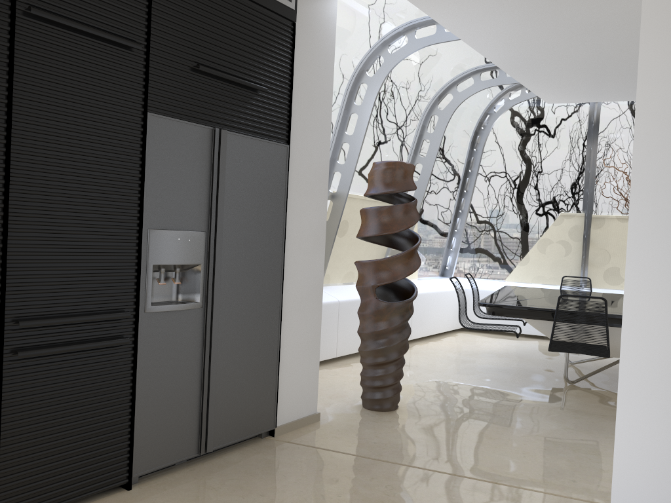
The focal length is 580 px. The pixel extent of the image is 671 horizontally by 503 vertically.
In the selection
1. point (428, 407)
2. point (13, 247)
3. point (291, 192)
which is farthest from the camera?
point (428, 407)

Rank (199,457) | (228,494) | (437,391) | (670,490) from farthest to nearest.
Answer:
1. (437,391)
2. (199,457)
3. (228,494)
4. (670,490)

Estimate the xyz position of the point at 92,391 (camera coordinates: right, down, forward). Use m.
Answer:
(-1.08, 0.63, 2.59)

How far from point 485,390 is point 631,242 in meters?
3.69

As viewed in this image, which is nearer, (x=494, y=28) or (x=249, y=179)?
(x=249, y=179)

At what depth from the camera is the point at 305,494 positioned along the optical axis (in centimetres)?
283

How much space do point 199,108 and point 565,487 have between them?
9.04 feet

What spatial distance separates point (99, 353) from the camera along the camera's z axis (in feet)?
8.58

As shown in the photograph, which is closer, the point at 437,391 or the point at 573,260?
the point at 437,391

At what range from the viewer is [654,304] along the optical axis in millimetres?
1549

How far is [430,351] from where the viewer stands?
6670 mm

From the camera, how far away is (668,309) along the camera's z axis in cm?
153

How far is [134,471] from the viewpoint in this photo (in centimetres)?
279

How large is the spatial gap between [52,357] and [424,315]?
542cm

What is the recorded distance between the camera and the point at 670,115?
5.03ft

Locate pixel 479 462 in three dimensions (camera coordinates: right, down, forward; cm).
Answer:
(83, 122, 336)

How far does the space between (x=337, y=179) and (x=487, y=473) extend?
3.56 m

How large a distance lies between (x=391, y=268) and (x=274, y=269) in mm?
992

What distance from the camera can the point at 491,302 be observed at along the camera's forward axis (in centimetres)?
498

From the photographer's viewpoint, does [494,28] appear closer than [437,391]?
Yes

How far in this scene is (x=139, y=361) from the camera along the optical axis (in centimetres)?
278

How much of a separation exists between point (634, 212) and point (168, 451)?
7.94 ft

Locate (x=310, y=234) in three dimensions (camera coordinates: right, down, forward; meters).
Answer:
(-0.16, -0.11, 3.79)
